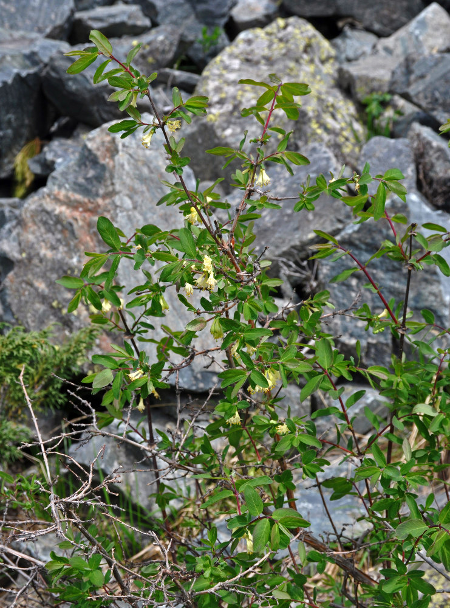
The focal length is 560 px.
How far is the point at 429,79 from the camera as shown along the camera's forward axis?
4371mm

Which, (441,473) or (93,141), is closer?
(441,473)

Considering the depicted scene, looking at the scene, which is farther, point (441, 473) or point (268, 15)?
point (268, 15)

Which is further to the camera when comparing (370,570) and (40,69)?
(40,69)

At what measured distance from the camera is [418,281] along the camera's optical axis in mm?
3076

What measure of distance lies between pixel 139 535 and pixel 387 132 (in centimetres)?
345

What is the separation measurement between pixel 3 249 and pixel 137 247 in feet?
6.64

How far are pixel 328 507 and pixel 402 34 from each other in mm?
4673

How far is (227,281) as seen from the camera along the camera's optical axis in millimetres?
1469

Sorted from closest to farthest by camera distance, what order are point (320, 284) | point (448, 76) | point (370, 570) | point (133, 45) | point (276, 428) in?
point (276, 428)
point (370, 570)
point (320, 284)
point (448, 76)
point (133, 45)

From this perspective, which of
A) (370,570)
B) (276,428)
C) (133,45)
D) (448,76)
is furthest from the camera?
(133,45)

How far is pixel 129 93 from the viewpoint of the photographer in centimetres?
133

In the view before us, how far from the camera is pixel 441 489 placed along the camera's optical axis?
8.50ft

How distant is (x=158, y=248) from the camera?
4.71 feet

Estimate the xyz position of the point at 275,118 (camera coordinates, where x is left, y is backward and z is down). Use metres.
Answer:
(-0.37, -4.10, -1.35)

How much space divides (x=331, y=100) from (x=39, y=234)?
2626 millimetres

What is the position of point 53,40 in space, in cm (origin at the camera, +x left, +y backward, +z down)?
(156, -511, -239)

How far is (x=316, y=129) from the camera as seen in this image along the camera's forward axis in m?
4.17

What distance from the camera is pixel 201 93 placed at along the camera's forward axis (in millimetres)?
4430

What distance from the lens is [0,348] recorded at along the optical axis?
2529mm

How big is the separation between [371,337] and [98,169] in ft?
6.00

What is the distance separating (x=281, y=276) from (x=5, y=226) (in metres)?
1.75

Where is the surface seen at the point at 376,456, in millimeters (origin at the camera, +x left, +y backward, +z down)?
(-392, -1458, 395)
